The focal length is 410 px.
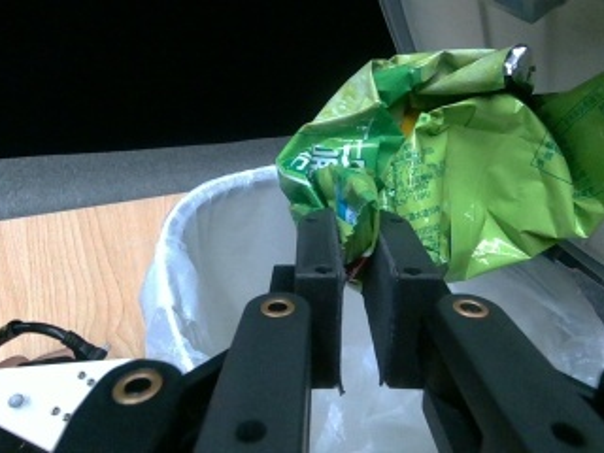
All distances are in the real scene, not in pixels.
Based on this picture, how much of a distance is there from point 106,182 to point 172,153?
25.3cm

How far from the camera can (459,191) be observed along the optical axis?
0.125 metres

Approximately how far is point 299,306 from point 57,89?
4.438 ft

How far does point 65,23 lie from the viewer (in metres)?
1.049

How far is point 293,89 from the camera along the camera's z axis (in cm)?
141.4

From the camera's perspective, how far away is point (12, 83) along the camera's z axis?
111.7 centimetres

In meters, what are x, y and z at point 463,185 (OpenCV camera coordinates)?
(0.050, -0.012, 0.125)

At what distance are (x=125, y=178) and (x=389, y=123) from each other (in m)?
1.349

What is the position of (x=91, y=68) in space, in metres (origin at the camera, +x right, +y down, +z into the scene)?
(-0.588, -0.441, 1.150)

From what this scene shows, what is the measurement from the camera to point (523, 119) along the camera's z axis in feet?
0.385

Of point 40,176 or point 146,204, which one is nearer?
point 146,204

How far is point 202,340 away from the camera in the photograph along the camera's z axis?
0.531 ft

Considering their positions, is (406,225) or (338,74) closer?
(406,225)

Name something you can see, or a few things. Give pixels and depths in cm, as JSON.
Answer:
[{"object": "crumpled green wrapper", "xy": [476, 161], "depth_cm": 12.5}]

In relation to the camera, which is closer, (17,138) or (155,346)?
(155,346)

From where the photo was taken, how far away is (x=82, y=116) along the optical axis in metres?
1.242

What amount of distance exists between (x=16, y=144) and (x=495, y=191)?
1473 mm

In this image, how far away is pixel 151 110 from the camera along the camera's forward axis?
51.27 inches
